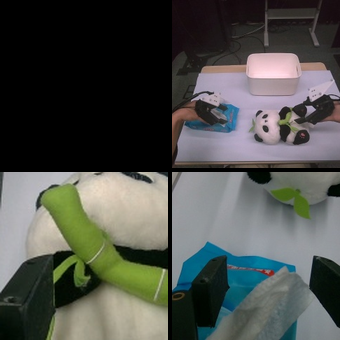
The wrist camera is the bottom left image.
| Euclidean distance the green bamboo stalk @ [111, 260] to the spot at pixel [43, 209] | 7.7 centimetres |
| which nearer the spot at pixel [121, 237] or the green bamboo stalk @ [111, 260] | the green bamboo stalk @ [111, 260] |
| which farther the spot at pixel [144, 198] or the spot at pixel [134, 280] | the spot at pixel [144, 198] |
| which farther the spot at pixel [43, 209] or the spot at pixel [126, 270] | the spot at pixel [43, 209] |
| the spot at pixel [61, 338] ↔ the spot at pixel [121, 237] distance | 7.0 centimetres |
